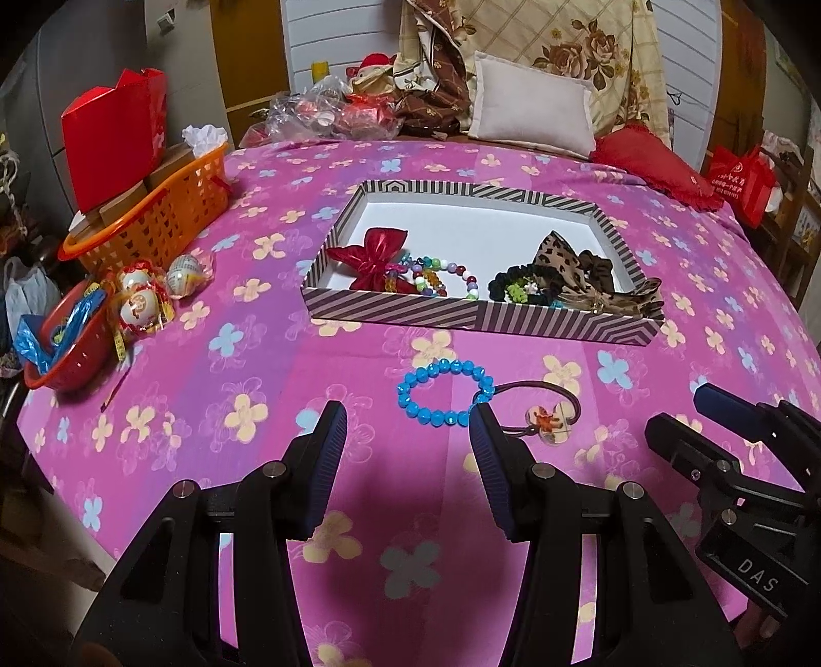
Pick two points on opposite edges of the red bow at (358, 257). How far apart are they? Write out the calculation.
Real span ≈ 6.1 cm
Opposite edges: (327, 255), (390, 260)
Span in the image = √((390 - 327)² + (260 - 255)²) = 63 px
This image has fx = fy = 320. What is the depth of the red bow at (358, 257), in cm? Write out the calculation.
Depth = focal length × real span / span in the image = 320 × 6.1 / 63 = 31.0 cm
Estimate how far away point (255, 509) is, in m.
0.063
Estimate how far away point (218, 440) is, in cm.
20.1
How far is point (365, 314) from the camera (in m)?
0.263
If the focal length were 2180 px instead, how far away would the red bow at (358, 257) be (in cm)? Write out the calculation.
Depth = focal length × real span / span in the image = 2180 × 6.1 / 63 = 211.1 cm
